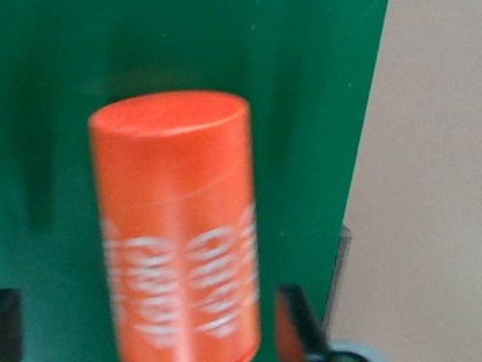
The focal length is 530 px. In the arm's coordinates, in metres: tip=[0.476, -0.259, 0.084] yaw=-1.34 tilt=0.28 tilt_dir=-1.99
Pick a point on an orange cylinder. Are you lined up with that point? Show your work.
Orange cylinder: pixel (180, 238)
Spot straight below the gripper: (150, 306)
Error right in the picture ≈ 0.008 m
Error up in the picture ≈ 0.029 m
Picture right, in the arm's axes = (cos(yaw), sin(yaw)) = (cos(-1.34), sin(-1.34)) = (0.229, -0.973)
Picture up, in the arm's axes = (-sin(yaw), cos(yaw)) = (0.973, 0.229)
Move = error right · picture right + error up · picture up = 0.008 · (0.229, -0.973) + 0.029 · (0.973, 0.229) = (0.030, -0.001) m
New position = tip + move = (0.476, -0.259) + (0.030, -0.001) = (0.506, -0.260) m
Distance to move = √(0.030² + (-0.001)²) = 0.030 m
Lined up (within 0.02 m)? 0.030 ≥ 0.02, so no
